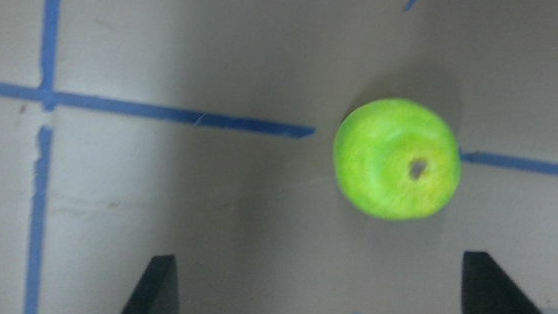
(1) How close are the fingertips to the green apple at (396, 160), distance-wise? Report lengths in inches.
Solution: roughly 5.1 in
